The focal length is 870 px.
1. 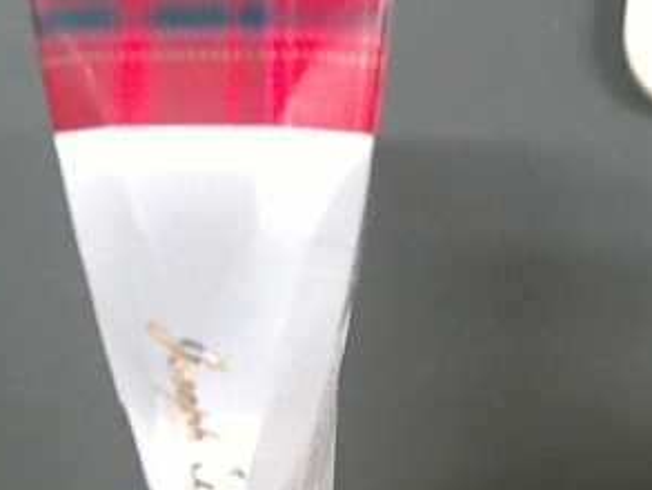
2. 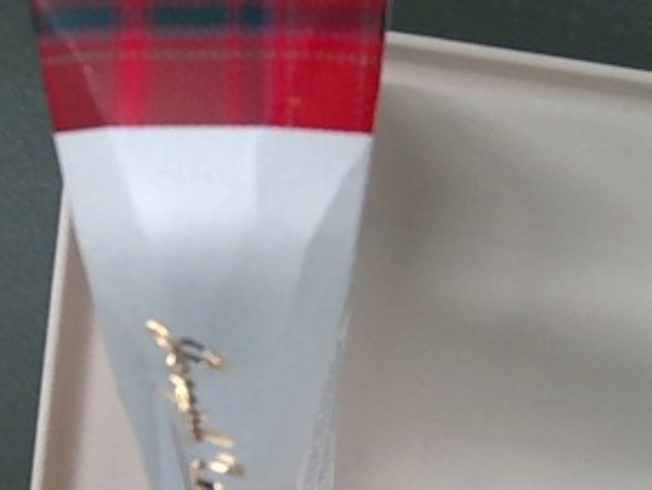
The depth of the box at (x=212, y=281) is 0.109 metres.
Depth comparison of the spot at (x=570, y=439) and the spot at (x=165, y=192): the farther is the spot at (x=570, y=439).
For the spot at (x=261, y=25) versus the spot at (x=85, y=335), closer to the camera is the spot at (x=261, y=25).
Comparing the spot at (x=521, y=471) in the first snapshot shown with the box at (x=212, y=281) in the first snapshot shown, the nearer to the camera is the box at (x=212, y=281) in the first snapshot shown.
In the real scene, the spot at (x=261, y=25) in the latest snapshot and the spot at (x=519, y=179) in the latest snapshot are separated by 0.143 metres, point to point.
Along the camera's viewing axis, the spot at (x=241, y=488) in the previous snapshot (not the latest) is 0.113 metres out.
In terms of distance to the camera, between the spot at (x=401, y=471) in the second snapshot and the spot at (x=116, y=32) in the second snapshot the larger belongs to the spot at (x=401, y=471) in the second snapshot.
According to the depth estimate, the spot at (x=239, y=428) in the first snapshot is 0.113 metres from the camera.
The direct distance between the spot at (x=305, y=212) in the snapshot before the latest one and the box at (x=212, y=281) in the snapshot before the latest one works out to 0.015 metres.
